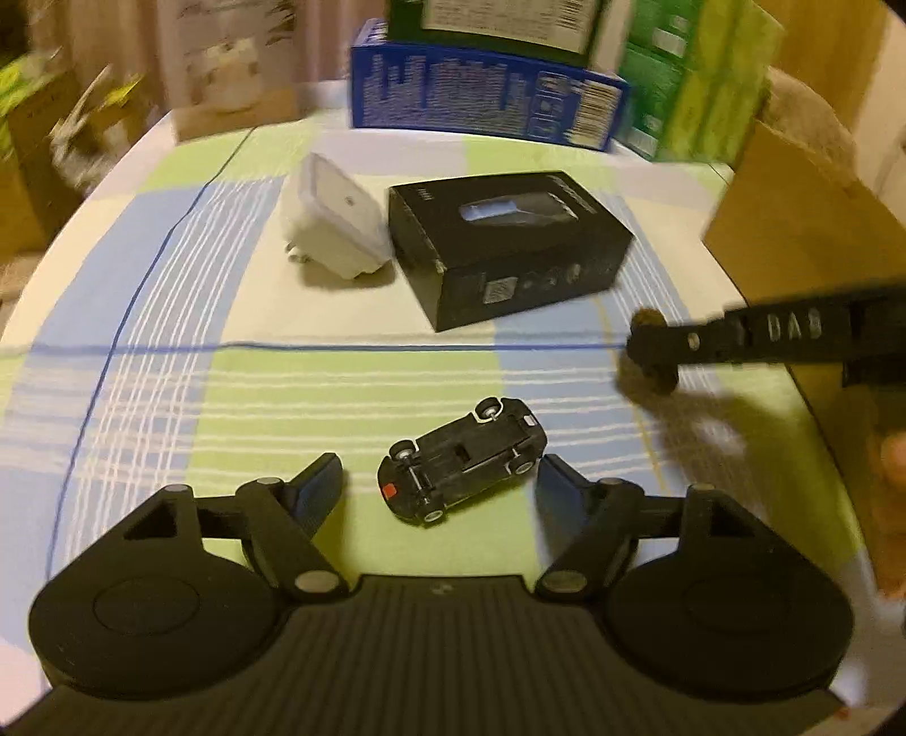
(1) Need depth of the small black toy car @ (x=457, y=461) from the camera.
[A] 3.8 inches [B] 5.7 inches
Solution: [B]
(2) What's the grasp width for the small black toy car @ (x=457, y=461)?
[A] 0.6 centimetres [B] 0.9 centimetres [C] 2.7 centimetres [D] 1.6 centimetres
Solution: [C]
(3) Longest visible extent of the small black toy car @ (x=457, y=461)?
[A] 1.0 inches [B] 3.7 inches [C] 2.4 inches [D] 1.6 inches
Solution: [C]
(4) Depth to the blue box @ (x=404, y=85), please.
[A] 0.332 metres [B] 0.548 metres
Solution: [A]
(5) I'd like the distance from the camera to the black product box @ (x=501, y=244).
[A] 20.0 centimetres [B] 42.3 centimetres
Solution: [A]
